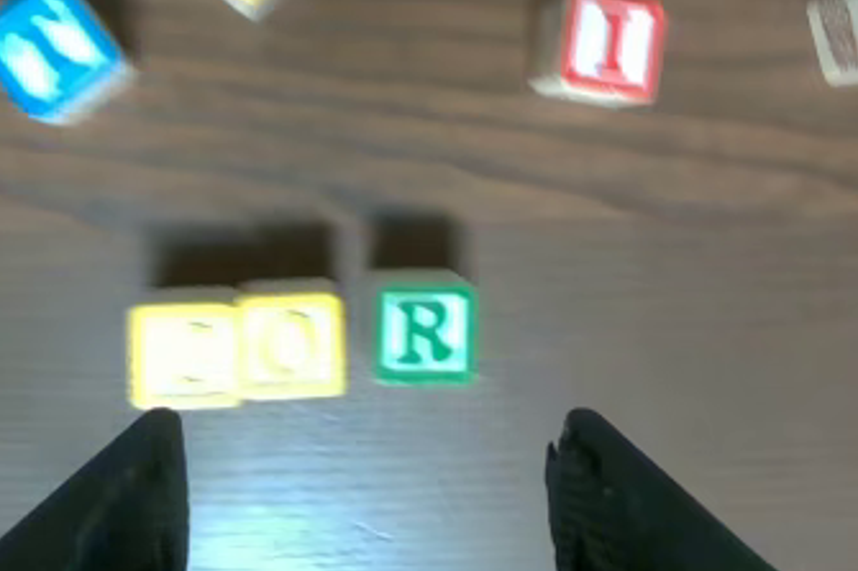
In the image, the sideways direction away from the blue-lettered cube near (44, 47) for the gripper is right.
Since the blue-lettered cube near (44, 47) won't move, the red-lettered cube near (603, 26) must go to the left in the image to meet it.
